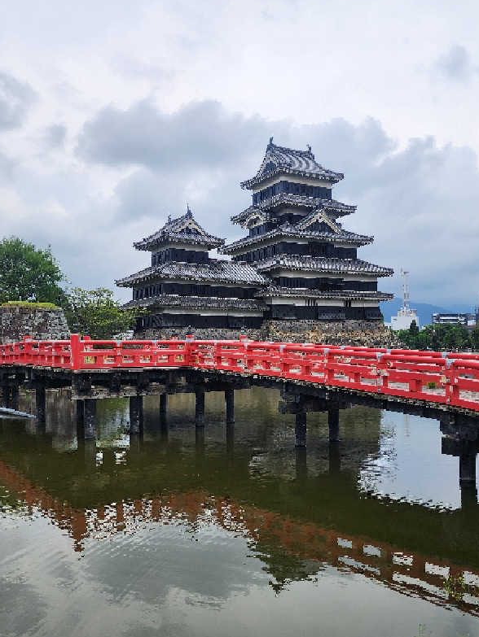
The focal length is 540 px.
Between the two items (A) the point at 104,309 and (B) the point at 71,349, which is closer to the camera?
(B) the point at 71,349

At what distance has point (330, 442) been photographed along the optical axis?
1840cm

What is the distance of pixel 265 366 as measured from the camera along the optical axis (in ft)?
59.1

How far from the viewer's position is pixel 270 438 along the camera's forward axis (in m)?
20.8

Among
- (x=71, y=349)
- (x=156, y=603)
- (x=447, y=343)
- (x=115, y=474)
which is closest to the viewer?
(x=156, y=603)

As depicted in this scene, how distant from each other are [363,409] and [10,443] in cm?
1676

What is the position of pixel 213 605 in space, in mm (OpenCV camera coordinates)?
(-395, 4241, 7742)

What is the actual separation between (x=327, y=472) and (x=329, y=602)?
7.93 metres

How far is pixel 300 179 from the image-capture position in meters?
46.0

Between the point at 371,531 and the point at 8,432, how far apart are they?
17.8m

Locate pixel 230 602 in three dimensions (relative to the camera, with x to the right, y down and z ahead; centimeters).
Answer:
(-14, 424, 781)

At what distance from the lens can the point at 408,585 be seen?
821 centimetres

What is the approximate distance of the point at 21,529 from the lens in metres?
11.5

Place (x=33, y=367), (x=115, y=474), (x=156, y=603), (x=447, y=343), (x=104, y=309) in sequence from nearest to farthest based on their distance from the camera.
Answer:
(x=156, y=603), (x=115, y=474), (x=33, y=367), (x=104, y=309), (x=447, y=343)

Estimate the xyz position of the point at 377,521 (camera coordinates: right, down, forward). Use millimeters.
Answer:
(2981, 4381, 11269)

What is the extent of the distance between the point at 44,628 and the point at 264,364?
11.7 m

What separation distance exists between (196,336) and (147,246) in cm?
918

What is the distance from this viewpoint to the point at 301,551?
31.8 ft

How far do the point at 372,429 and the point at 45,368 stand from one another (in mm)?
13770

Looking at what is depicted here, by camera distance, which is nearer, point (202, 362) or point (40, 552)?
point (40, 552)

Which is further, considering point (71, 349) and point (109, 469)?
point (71, 349)

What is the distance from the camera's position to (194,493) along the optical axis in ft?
45.1

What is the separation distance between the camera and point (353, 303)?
148 ft
